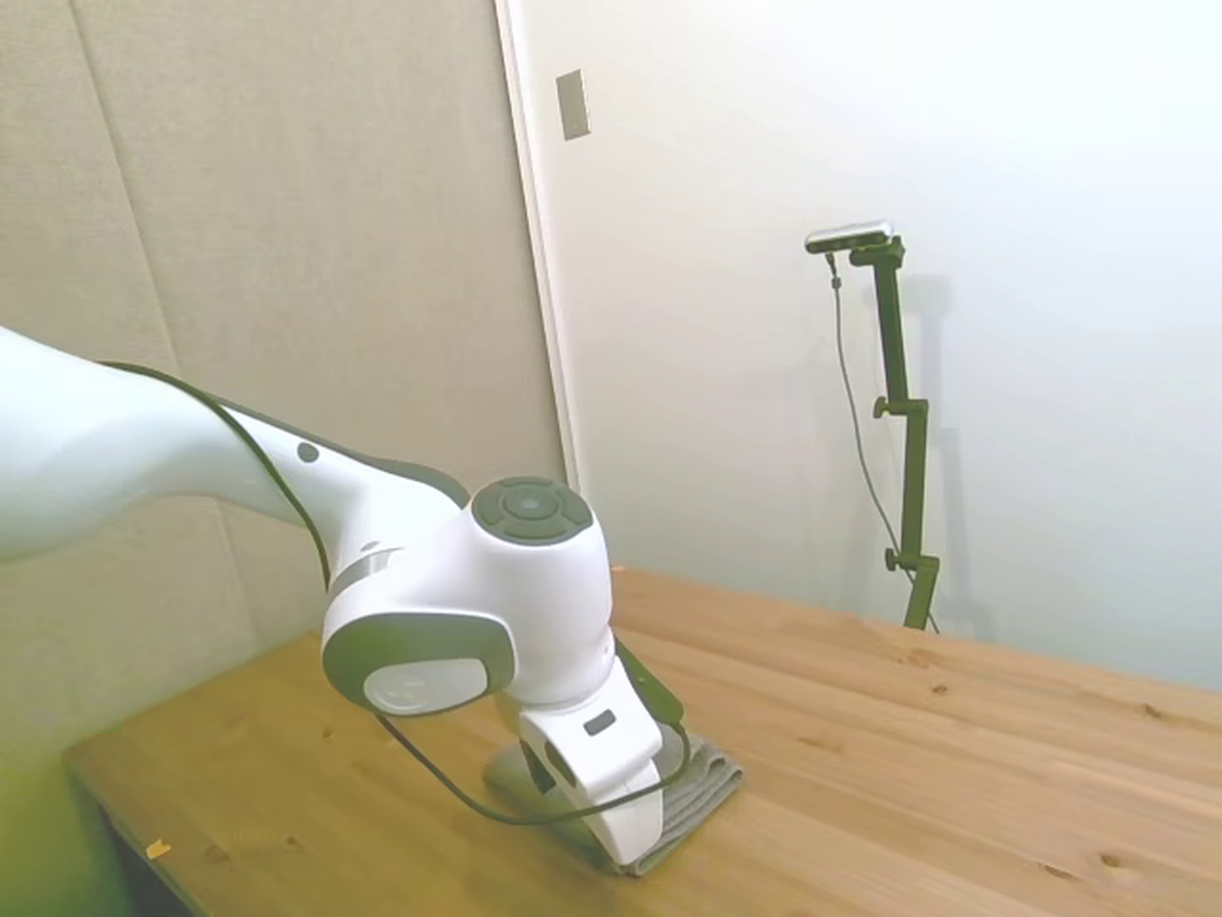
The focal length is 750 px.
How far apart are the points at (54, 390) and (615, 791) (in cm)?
37.9
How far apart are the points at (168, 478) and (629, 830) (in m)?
0.35
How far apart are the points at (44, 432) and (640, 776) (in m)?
0.38
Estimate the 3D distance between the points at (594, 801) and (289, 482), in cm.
28.1
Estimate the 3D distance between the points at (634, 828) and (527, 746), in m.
0.17
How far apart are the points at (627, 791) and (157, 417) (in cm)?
35.3
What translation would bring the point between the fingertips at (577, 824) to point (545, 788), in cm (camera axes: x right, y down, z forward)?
-2.9, -2.2, 2.1
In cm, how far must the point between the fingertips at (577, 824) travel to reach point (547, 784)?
4.2
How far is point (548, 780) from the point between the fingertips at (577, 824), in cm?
4.3
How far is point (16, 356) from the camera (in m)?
0.34
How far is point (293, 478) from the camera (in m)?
0.48
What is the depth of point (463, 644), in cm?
42.0
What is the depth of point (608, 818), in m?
0.47
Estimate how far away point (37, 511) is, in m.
0.33
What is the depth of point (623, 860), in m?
0.49
